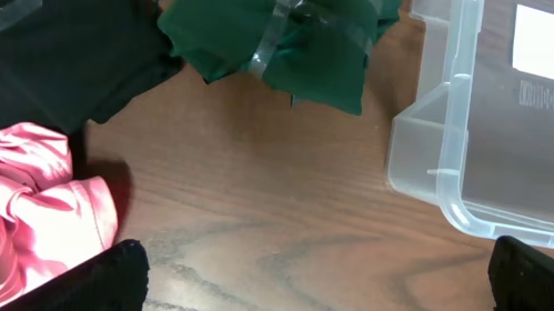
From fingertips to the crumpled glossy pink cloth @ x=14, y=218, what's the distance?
24.0 centimeters.
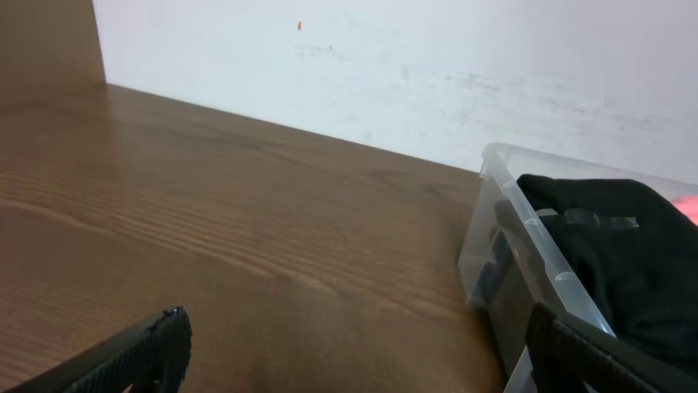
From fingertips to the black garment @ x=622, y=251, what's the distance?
19.1 centimeters.
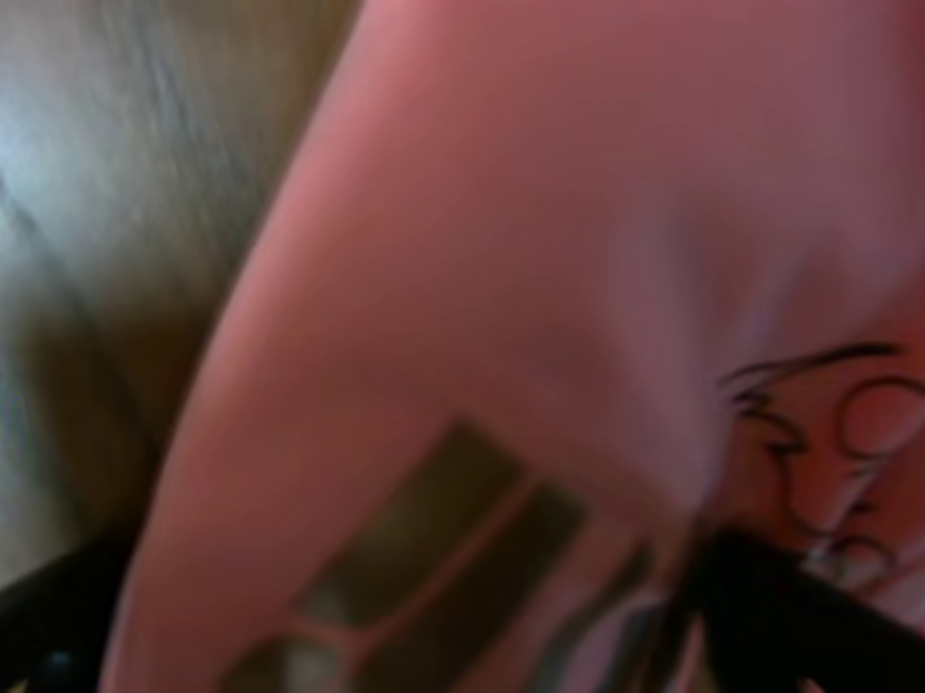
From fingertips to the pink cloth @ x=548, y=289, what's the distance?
4.8 centimeters.
